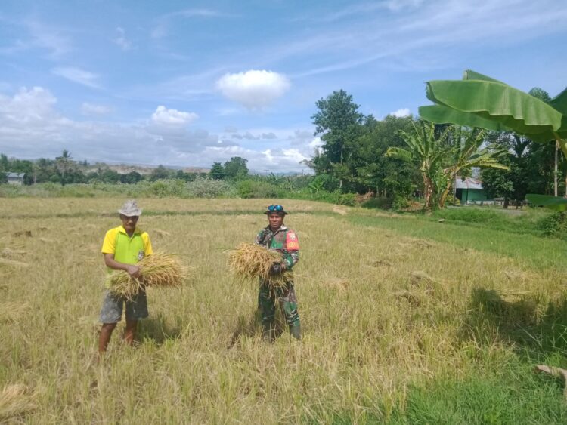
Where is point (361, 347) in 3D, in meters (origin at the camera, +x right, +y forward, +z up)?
(0.76, 3.86, -1.32)

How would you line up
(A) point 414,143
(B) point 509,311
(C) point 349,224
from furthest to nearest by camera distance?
(A) point 414,143, (C) point 349,224, (B) point 509,311

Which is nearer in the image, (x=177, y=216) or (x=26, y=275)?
(x=26, y=275)

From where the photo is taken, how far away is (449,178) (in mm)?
22953

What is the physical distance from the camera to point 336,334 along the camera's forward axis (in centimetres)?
418

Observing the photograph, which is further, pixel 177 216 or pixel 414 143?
pixel 414 143

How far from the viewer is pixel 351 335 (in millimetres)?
4070

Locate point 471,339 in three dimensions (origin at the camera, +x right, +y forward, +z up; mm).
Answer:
(1977, 4168, -1337)

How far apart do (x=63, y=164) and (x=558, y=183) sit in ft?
228

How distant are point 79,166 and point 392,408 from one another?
84779 millimetres

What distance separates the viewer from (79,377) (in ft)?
10.6

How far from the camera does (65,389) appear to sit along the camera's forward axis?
119 inches

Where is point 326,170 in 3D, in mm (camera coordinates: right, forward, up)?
(5165, 47062, 5030)

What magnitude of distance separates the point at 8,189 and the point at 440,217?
34.1 meters

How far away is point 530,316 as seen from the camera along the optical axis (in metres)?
4.96

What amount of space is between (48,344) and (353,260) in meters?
5.87

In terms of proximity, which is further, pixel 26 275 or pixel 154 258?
pixel 26 275

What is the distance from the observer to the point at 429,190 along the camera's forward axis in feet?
76.1

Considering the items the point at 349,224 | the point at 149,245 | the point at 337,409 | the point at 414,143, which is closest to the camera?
the point at 337,409

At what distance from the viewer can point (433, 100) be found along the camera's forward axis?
4051 mm

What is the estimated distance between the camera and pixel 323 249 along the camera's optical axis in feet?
32.1

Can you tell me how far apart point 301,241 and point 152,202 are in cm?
2018

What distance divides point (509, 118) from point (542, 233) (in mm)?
12762
